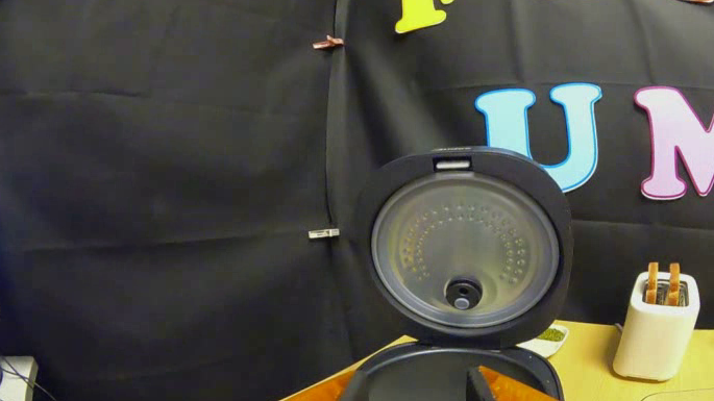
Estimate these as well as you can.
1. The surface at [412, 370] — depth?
361 mm
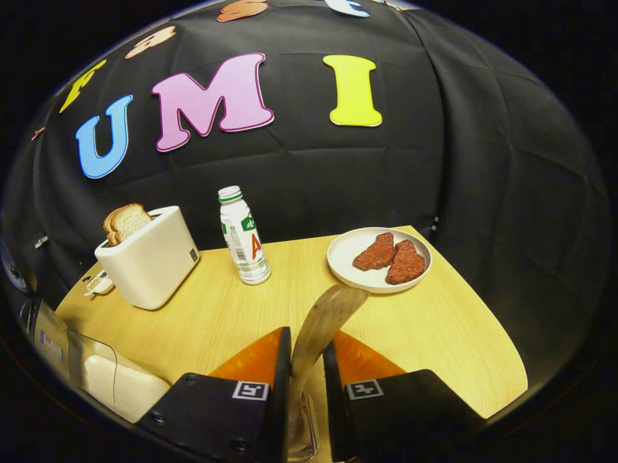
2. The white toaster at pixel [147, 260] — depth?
300 mm
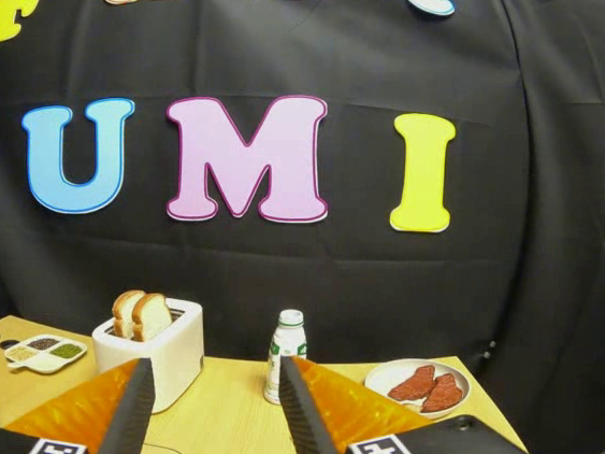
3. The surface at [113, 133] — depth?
723 mm
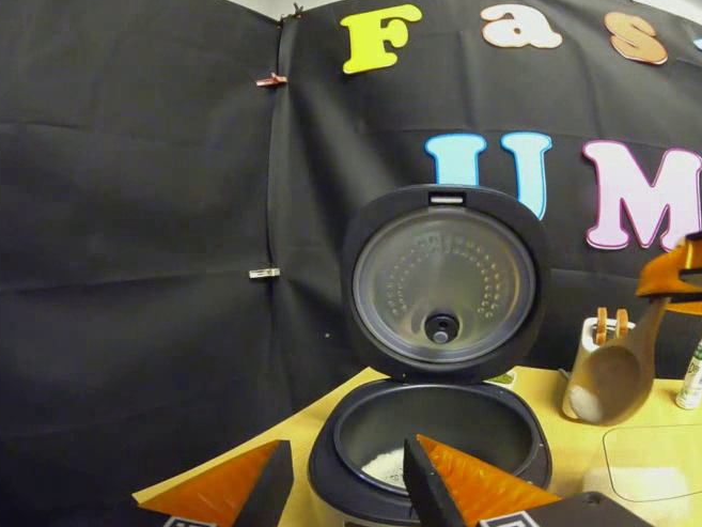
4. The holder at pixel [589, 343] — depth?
471 mm
